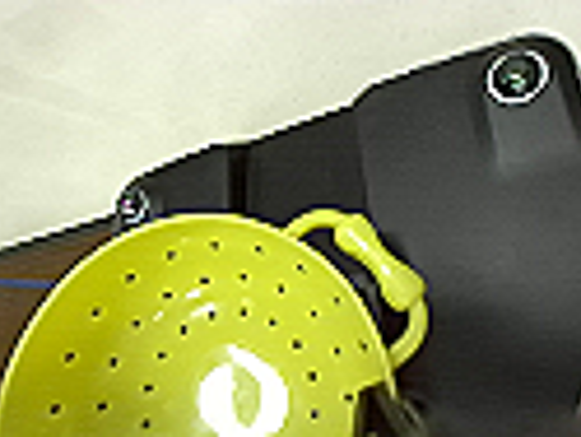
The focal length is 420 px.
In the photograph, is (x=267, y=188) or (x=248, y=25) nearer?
(x=267, y=188)

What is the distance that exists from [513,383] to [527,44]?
31.8 cm

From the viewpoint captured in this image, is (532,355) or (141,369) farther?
(532,355)

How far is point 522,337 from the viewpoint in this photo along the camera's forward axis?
1.140ft

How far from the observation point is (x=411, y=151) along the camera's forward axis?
43.8 cm

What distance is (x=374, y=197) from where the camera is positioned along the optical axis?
0.448 metres

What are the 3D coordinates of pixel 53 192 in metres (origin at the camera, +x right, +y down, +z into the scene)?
(-0.599, -0.065, 1.119)

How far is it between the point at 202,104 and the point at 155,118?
0.130 meters

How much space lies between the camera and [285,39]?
0.869 m

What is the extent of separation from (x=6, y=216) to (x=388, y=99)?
3.706 ft

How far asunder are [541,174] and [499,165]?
0.038 m

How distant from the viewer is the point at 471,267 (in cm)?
38.5

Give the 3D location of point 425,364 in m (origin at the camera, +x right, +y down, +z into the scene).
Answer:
(0.126, 0.137, 0.383)

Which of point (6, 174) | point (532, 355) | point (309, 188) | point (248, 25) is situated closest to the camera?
point (532, 355)

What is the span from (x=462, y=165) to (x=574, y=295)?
154 millimetres

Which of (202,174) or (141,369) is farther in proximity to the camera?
(202,174)

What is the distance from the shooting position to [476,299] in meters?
0.376

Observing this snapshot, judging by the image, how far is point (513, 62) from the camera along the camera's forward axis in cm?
39.1

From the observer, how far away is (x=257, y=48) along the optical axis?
89.6 centimetres

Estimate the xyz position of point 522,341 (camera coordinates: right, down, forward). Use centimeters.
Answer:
(20.0, 10.6, 34.6)

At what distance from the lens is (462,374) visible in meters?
0.365

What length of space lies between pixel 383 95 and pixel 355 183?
0.107m

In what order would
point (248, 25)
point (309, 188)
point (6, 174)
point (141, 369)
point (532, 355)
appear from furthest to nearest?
point (6, 174) → point (248, 25) → point (309, 188) → point (532, 355) → point (141, 369)
